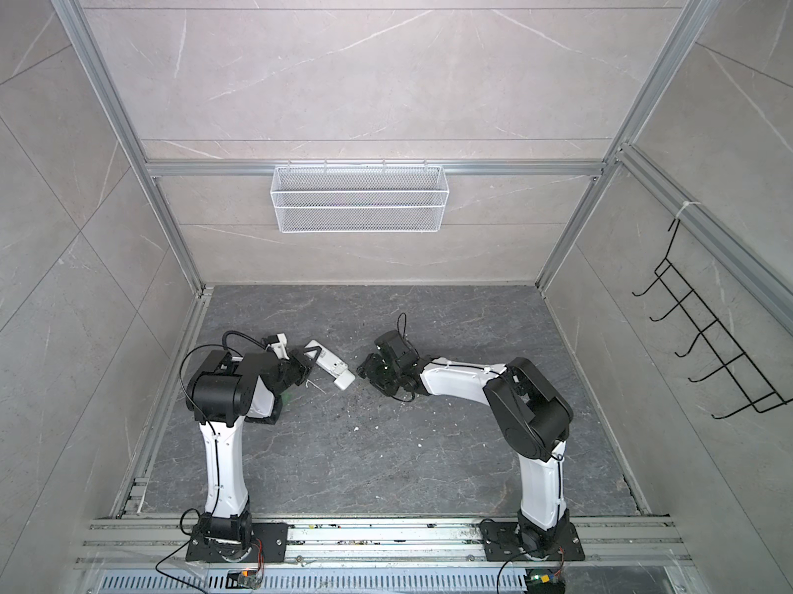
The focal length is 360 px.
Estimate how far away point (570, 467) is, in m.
0.86
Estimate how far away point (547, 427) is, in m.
0.52
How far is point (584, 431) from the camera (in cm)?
91.1
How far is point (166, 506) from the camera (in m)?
0.80
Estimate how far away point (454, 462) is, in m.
0.86
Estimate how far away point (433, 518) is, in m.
0.79
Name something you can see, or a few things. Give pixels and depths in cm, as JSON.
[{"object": "white wire mesh basket", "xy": [411, 201], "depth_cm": 90.2}, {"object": "aluminium mounting rail", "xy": [610, 541], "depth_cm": 76.7}]
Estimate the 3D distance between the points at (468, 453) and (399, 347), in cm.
33.3
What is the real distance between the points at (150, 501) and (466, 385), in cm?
73.7
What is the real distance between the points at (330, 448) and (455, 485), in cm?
30.0
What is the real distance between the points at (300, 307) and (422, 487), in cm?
63.8
